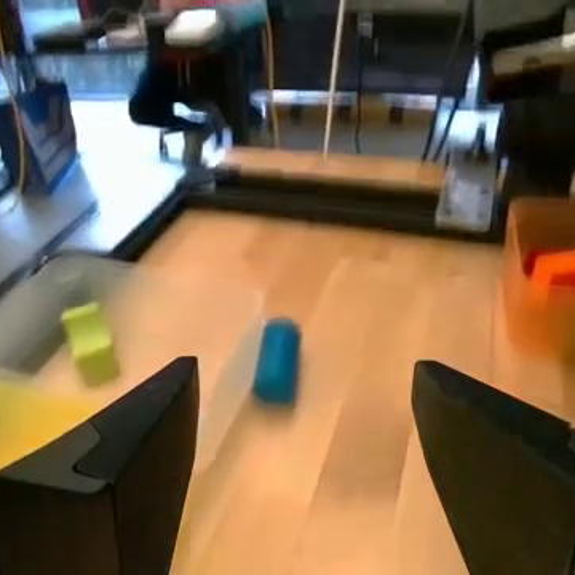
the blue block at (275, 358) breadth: 3.0 centimetres
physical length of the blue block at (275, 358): 6.6 centimetres
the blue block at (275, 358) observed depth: 36.4 centimetres
